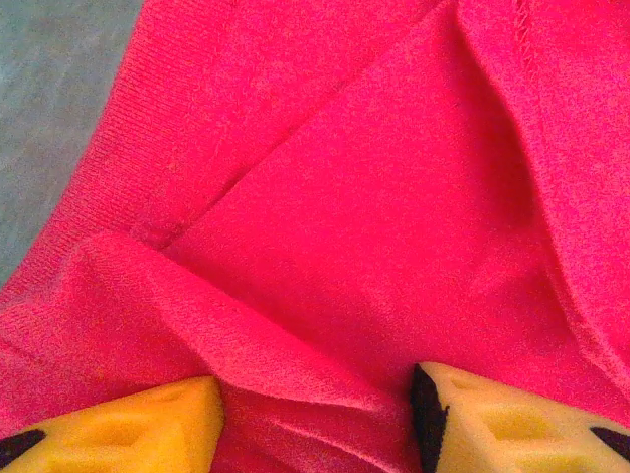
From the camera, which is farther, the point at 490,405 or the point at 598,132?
the point at 598,132

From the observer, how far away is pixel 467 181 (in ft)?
0.302

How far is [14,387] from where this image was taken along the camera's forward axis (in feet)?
0.296

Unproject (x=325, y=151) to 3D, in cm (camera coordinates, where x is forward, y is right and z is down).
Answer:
(9.0, 0.2, -1.9)

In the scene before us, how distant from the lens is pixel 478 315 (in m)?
0.093

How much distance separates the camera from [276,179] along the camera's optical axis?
0.090 meters

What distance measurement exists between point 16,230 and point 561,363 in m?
0.133

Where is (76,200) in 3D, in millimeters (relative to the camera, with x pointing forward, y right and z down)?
(91, -55, -8)

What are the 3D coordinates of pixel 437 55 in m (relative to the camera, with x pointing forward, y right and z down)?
(0.089, 0.027, -0.040)

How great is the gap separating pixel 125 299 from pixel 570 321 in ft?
0.338

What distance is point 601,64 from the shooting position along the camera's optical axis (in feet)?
0.296

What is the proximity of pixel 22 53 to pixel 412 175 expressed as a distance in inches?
3.61

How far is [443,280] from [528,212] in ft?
0.083

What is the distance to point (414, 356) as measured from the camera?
0.094 metres

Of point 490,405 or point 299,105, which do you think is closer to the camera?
point 490,405

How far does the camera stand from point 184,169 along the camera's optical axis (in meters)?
0.091

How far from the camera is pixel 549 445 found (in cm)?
5.9

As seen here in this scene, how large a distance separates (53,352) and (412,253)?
3.41 inches

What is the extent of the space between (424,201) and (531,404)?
0.150ft

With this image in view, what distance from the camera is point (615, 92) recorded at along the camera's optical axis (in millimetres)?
90

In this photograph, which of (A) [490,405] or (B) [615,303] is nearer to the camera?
(A) [490,405]
